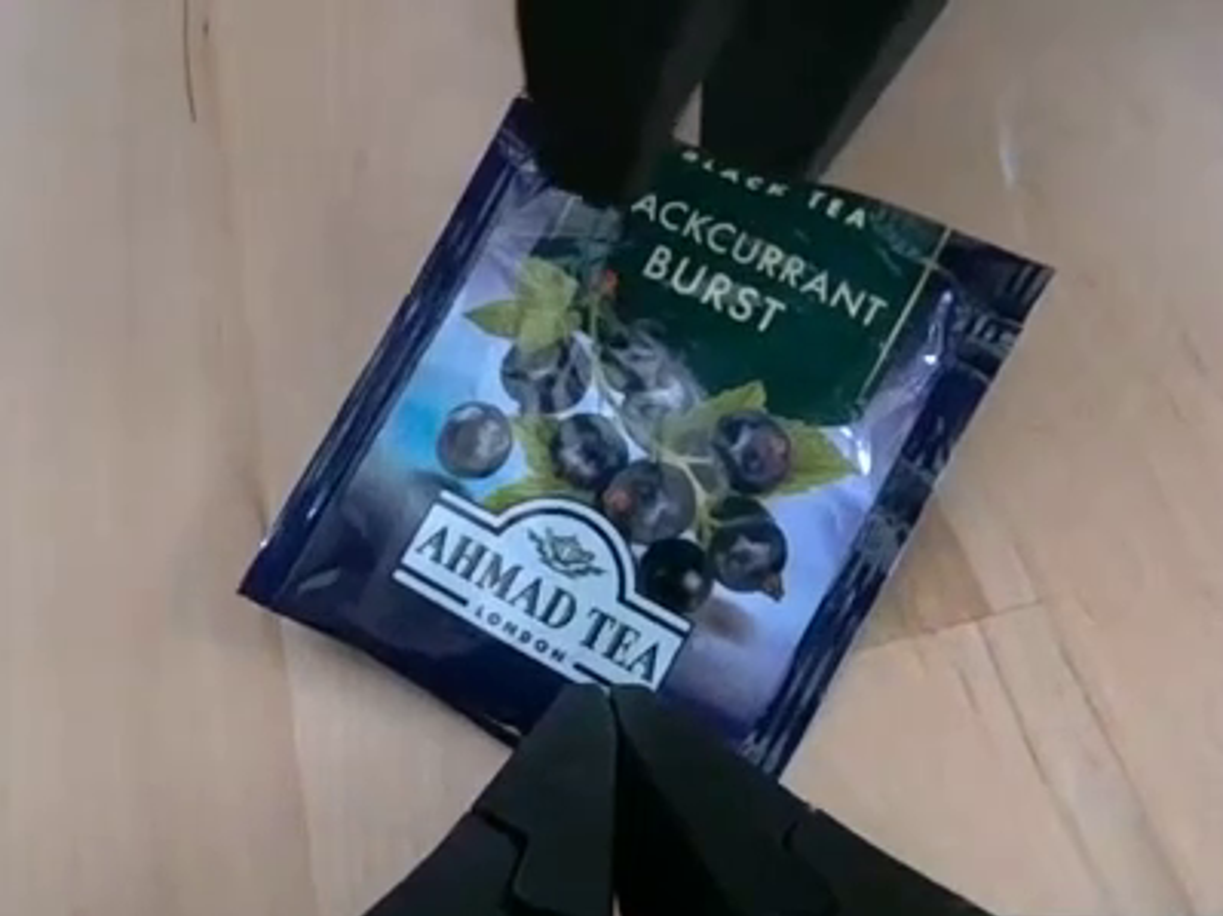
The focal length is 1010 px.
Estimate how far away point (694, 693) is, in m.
0.09
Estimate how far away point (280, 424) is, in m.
0.11
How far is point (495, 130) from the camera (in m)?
0.12
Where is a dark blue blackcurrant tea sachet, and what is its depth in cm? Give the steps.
Position in the image: (614, 488)
Endpoints: (404, 303), (890, 566)
Size in pixels = √((890 − 404)² + (566 − 303)²) = 553 px
True size ≈ 5.6 cm
Distance = focal length × true size / size in pixels = 1010 × 5.6 / 553 = 10.2 cm
